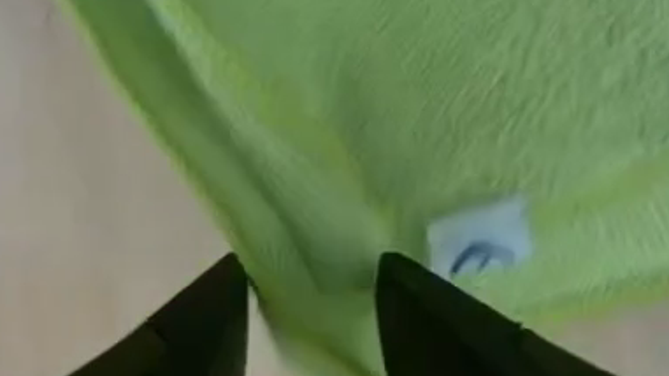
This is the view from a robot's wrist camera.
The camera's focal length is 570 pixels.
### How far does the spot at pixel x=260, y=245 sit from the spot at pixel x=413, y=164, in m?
0.042

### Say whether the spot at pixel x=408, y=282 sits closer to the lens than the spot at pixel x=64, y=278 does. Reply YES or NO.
YES

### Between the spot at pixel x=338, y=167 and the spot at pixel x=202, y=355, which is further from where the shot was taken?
spot at pixel x=338, y=167

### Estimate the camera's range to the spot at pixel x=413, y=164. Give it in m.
0.136

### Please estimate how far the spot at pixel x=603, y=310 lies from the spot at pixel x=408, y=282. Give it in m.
0.070

